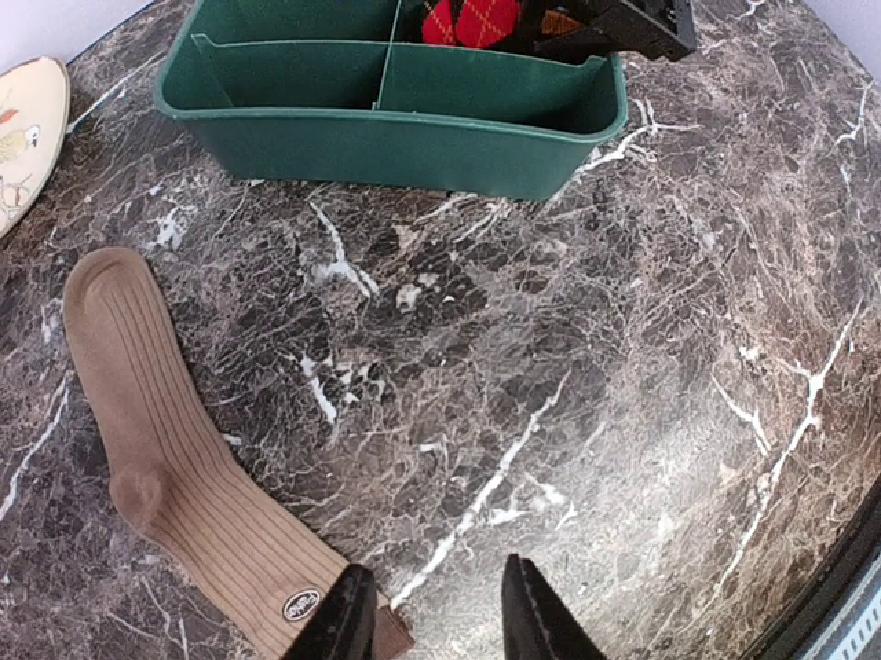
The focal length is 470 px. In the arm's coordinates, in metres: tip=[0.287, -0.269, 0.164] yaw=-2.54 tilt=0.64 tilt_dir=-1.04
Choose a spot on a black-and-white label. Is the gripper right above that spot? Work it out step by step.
Black-and-white label: pixel (300, 604)
Where the gripper would land: (423, 495)
Error right in the image ≈ -0.069 m
Error up in the image ≈ -0.065 m
Image right, in the arm's axes = (cos(yaw), sin(yaw)) = (cos(-2.54), sin(-2.54)) = (-0.824, -0.566)
Image up, in the arm's axes = (-sin(yaw), cos(yaw)) = (0.566, -0.824)
Move = error right · image right + error up · image up = -0.069 · (-0.824, -0.566) + (-0.065) · (0.566, -0.824) = (0.020, 0.093) m
New position = tip + move = (0.287, -0.269) + (0.020, 0.093) = (0.307, -0.176) m
Length of the move = √(0.020² + 0.093²) = 0.095 m
Lined up (within 0.02 m)? 0.095 ≥ 0.02, so no
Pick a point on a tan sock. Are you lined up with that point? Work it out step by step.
Tan sock: pixel (179, 487)
Where the gripper would land: (423, 495)
Error right in the image ≈ -0.140 m
Error up in the image ≈ -0.002 m
Image right, in the arm's axes = (cos(yaw), sin(yaw)) = (cos(-2.54), sin(-2.54)) = (-0.824, -0.566)
Image up, in the arm's axes = (-sin(yaw), cos(yaw)) = (0.566, -0.824)
Move = error right · image right + error up · image up = -0.140 · (-0.824, -0.566) + (-0.002) · (0.566, -0.824) = (0.114, 0.081) m
New position = tip + move = (0.287, -0.269) + (0.114, 0.081) = (0.401, -0.188) m
Length of the move = √(0.114² + 0.081²) = 0.140 m
Lined up (within 0.02 m)? 0.140 ≥ 0.02, so no
